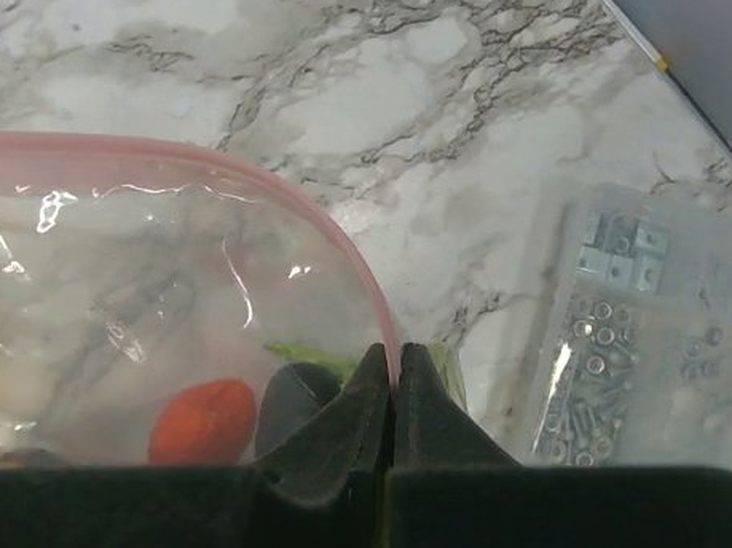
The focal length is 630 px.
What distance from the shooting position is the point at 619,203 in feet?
1.086

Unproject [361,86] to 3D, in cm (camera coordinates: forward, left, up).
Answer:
(33.6, 0.2, 10.0)

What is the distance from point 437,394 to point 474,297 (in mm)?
230

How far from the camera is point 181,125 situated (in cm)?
33.2

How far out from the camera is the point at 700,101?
0.356 m

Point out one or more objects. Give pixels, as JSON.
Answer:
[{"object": "zipper", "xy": [152, 155]}]

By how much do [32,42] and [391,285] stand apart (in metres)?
0.220

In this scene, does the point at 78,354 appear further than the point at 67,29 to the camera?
No

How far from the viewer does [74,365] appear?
209mm

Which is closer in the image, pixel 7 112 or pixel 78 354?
pixel 78 354

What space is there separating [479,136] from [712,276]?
5.66 inches

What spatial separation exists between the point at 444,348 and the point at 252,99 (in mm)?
165

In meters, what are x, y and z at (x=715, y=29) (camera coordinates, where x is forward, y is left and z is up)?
(0.320, -0.188, 0.132)

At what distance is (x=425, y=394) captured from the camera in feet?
0.360

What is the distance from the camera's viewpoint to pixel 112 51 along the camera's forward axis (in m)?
0.332

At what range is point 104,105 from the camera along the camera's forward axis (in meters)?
0.332

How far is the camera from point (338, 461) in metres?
0.082
